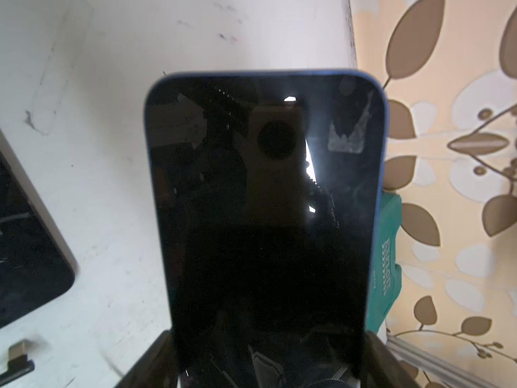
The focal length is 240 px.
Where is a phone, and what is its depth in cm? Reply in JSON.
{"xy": [266, 145], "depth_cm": 7.7}
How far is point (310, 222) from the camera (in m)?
0.08
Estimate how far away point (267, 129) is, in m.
0.08
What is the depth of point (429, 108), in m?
0.41
